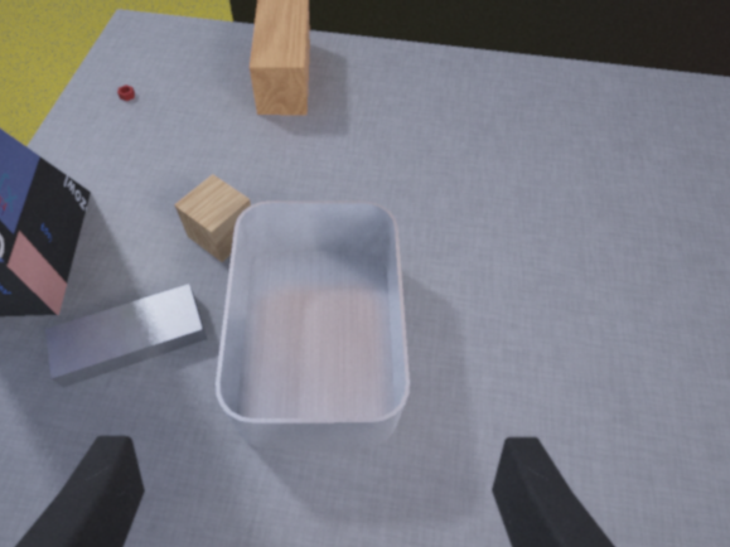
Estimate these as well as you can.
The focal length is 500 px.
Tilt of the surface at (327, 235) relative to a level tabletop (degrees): 90
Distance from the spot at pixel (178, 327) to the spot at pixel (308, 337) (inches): 2.5
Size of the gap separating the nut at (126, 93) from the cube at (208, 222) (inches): 4.6
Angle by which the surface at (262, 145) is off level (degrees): 0
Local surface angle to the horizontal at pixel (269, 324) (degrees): 0
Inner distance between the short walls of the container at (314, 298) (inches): 4.1
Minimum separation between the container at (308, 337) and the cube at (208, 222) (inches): 0.5
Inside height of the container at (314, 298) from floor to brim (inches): 1.5
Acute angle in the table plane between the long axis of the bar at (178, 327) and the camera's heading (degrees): 62
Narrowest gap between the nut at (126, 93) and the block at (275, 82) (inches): 3.3
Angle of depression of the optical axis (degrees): 57
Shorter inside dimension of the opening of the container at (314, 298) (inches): 2.9
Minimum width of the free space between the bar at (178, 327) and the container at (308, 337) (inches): 0.7
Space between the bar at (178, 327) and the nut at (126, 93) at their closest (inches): 6.4
